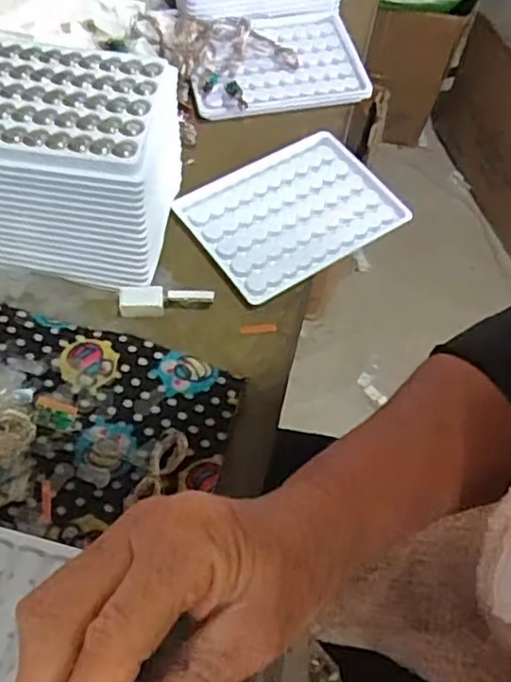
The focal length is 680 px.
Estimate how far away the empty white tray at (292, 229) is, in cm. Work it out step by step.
Edges: (210, 258), (370, 170)
Physical size: about 12.1 cm
Size in pixels = sqrt((370 - 210)^2 + (258 - 170)^2) = 183 px
Distance from the camera = focal length * physical size / size in pixels = 680 * 12.1 / 183 = 45.0 cm
